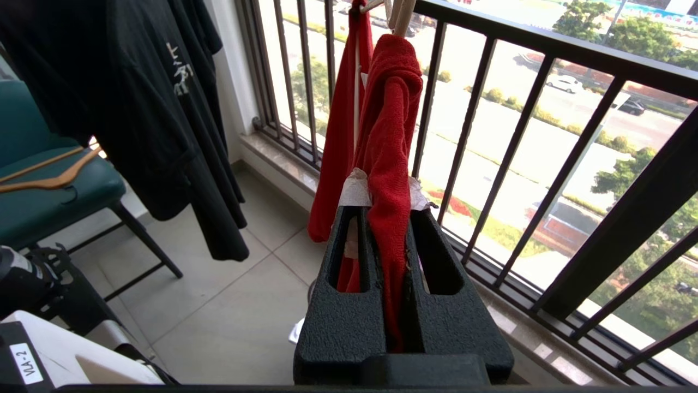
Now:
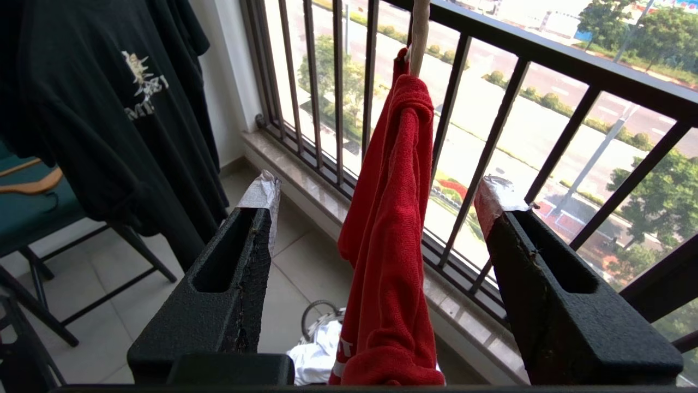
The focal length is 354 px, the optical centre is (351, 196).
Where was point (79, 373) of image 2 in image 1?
hidden
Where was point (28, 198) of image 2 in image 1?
[48, 193]
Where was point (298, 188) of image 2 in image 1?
[295, 181]
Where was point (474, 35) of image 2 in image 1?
[449, 21]
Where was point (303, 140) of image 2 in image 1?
[299, 139]
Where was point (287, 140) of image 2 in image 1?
[283, 139]
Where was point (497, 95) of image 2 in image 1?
[473, 78]
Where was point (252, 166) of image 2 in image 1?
[250, 168]
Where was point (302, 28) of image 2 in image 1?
[297, 32]
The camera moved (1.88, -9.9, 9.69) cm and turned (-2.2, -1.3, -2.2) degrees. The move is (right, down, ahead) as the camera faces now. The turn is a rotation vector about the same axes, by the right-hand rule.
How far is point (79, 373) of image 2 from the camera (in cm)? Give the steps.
Match in image 1: hidden, so can't triangulate
Depth by eye ≈ 131.1 cm
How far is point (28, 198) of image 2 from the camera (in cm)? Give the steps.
Match in image 1: (48, 193)
Lens distortion: small
Corrected for the turn = (48, 193) rotated by (2.2, 1.3, 2.2) degrees = (62, 168)
Shift in x = 62 - 28 = 34 px
Pixels from centre = 62 - 351 = -289 px
Depth = (focal length × move right - pixels from centre × move ahead) / shift = (354 × 1.88 - (-289) × 9.69) / 34 = (665.52 - (-2800.41)) / 34 = 3465.93 / 34 = 101.9 cm
